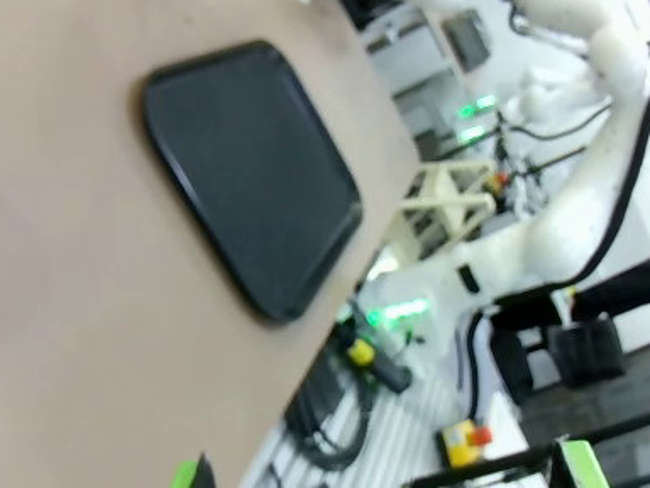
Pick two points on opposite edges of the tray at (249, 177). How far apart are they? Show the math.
Actual size ≈ 26.9 cm
Opposite edges: (193, 58), (324, 282)
Size in pixels = sqrt((324 - 193)^2 + (282 - 58)^2) = 259 px
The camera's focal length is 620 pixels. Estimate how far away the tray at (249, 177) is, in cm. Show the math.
Depth = focal length * actual size / size in pixels = 620 * 26.9 / 259 = 64.4 cm
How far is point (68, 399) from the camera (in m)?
0.347
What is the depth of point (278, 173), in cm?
67.4
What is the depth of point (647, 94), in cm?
88.0
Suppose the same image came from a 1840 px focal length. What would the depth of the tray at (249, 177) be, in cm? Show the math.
Depth = focal length * actual size / size in pixels = 1840 * 26.9 / 259 = 191.1 cm
